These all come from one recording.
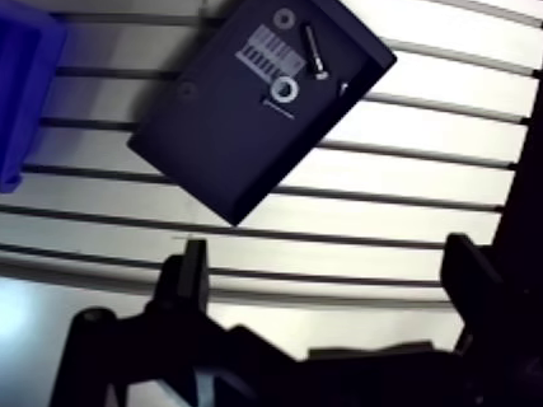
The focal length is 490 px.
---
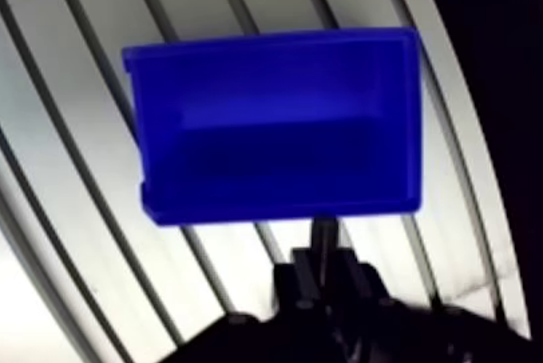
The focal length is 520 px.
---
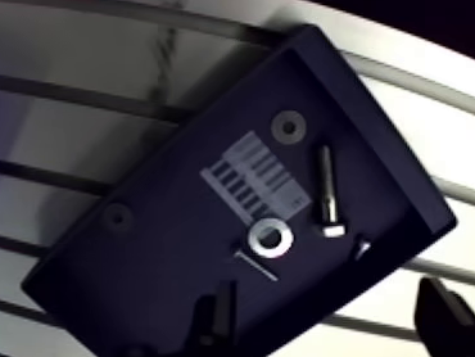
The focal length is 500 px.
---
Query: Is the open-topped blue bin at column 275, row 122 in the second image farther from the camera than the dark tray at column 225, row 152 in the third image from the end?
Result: No
